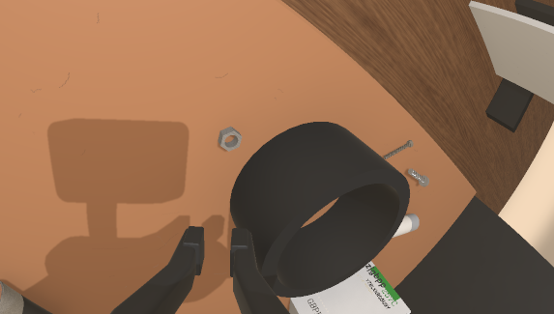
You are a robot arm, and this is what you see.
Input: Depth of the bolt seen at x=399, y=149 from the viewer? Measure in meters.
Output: Roughly 0.208 meters.
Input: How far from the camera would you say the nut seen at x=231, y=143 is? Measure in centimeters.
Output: Roughly 14.5 centimeters.
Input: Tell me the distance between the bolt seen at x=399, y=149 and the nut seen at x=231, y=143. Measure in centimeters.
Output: Roughly 12.8 centimeters.
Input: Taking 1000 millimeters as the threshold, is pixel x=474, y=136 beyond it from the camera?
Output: Yes.
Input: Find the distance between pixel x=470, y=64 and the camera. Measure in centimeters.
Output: Roughly 135.7 centimeters.
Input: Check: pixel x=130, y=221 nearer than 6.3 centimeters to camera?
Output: No.
